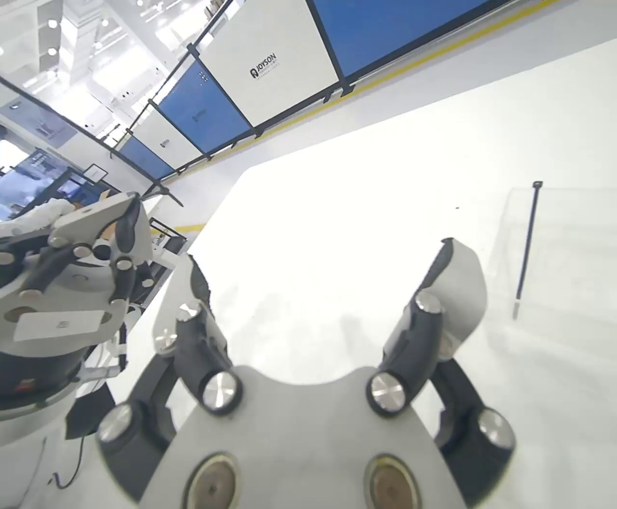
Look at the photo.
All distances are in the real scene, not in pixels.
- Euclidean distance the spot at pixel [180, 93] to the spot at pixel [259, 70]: 119.4 cm
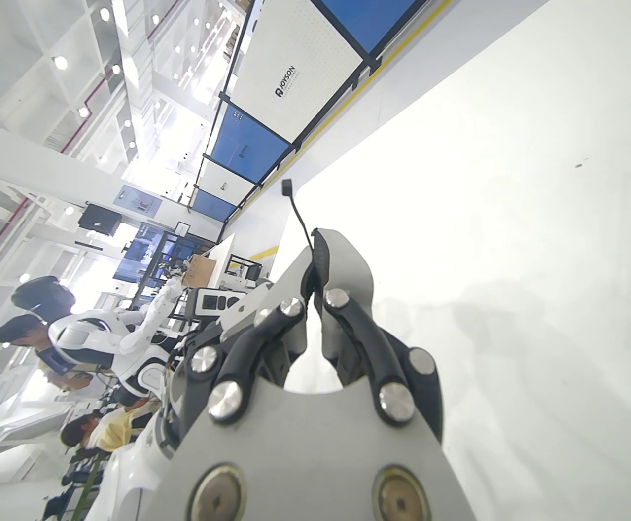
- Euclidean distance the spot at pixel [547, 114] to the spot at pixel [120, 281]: 520.2 cm
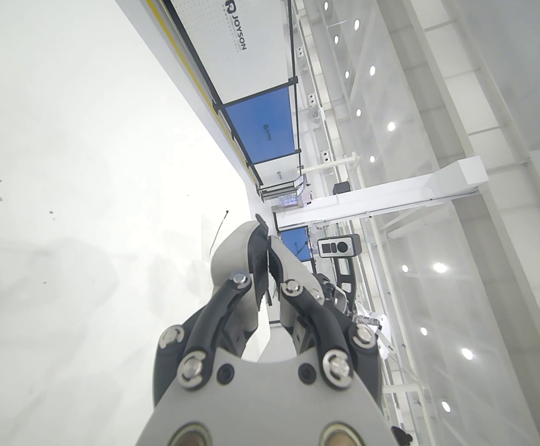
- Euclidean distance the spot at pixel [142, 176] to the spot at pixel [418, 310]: 490.6 cm
